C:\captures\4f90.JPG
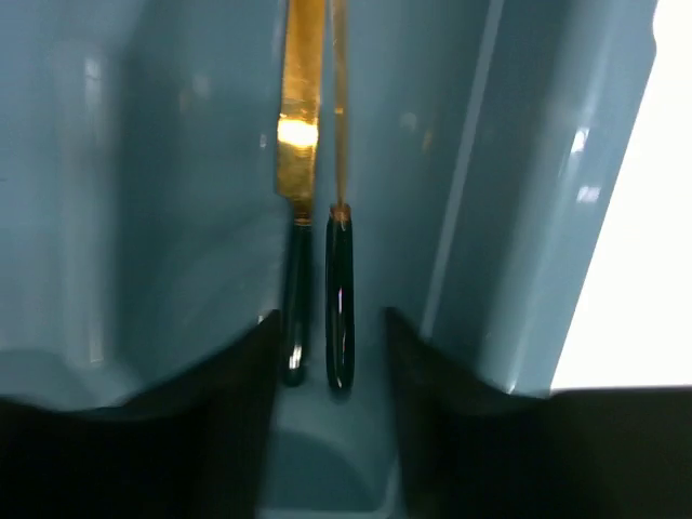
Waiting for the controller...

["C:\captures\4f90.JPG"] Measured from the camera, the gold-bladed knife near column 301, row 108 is 0.179 meters away.
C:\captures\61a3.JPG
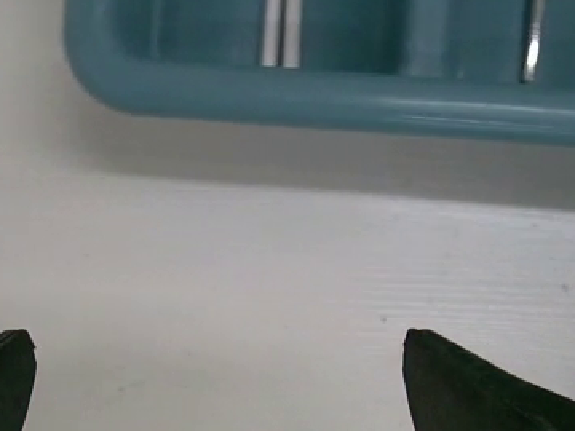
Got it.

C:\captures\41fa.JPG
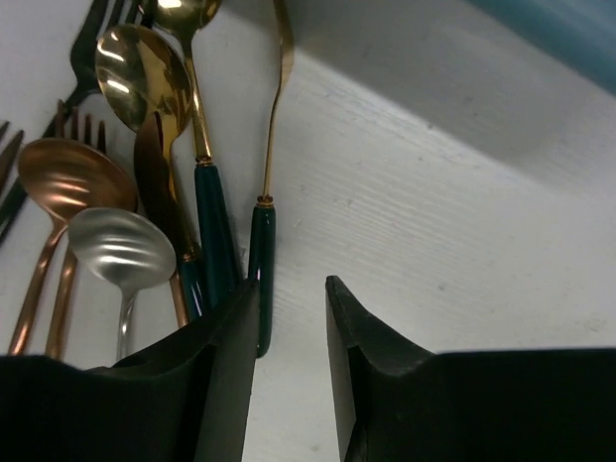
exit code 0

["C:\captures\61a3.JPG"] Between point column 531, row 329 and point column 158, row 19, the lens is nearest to point column 158, row 19.
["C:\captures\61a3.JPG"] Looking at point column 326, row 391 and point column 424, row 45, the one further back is point column 326, row 391.
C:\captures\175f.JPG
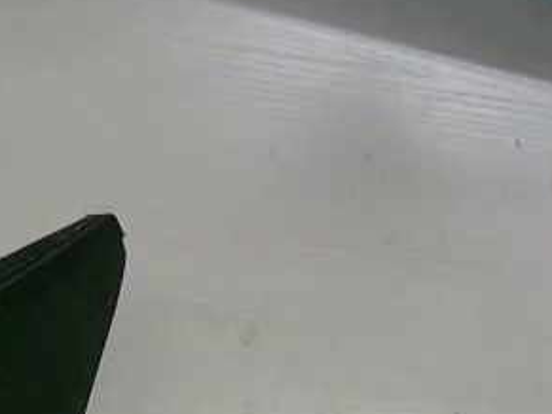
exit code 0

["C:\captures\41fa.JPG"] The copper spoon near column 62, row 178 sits 0.159 meters from the camera.
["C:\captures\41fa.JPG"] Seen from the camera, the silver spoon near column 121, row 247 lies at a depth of 0.169 meters.
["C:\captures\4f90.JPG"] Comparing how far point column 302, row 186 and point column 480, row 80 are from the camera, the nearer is point column 480, row 80.
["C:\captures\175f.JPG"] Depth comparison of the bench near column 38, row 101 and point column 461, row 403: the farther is point column 461, row 403.
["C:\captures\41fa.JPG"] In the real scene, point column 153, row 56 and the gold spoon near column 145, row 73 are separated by 0.008 meters, point to point.
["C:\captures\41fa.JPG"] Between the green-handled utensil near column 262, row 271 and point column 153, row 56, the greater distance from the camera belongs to the green-handled utensil near column 262, row 271.
